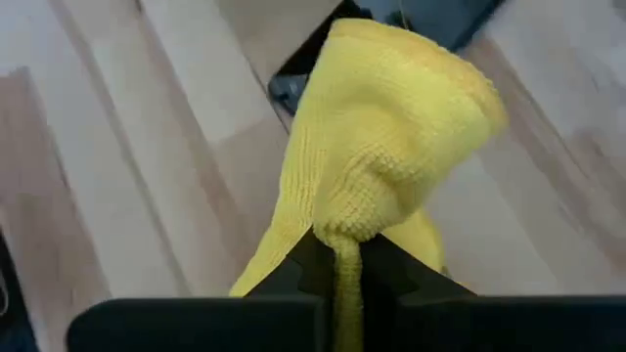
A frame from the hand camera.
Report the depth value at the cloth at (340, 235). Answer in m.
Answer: About 0.080 metres.
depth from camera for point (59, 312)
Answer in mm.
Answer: I'd estimate 184 millimetres.
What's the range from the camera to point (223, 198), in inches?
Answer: Its depth is about 7.2 inches.
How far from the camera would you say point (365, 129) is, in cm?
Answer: Roughly 8.8 centimetres from the viewpoint.
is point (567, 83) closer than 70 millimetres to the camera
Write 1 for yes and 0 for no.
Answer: 0
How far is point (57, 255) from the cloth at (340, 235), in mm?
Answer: Around 198 millimetres, point to point.
